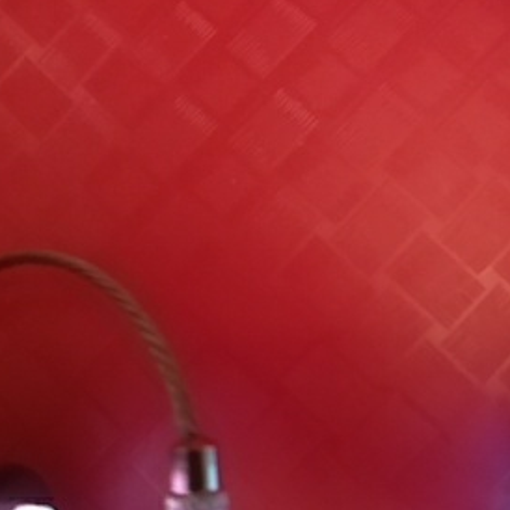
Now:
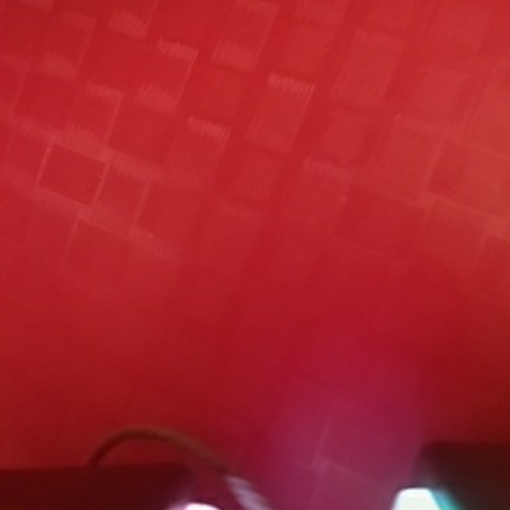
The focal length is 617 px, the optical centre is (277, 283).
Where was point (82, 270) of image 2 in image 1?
[7, 109]
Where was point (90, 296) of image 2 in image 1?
[4, 138]
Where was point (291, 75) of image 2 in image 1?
[298, 4]
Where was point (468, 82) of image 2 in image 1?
[459, 83]
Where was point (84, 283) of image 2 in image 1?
[4, 123]
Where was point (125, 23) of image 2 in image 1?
out of view
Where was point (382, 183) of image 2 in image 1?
[343, 143]
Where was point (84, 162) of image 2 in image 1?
[55, 1]
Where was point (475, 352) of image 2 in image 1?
[366, 337]
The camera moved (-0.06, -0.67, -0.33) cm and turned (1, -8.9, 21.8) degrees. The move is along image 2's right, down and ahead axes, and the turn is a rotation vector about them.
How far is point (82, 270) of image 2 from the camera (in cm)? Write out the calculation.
Match in image 1: (7, 109)
Lens distortion: too large to triangulate
Estimated depth ≈ 8.2 cm
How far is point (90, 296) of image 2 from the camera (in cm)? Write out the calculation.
Match in image 1: (4, 138)
Lens distortion: too large to triangulate
Estimated depth ≈ 8.2 cm
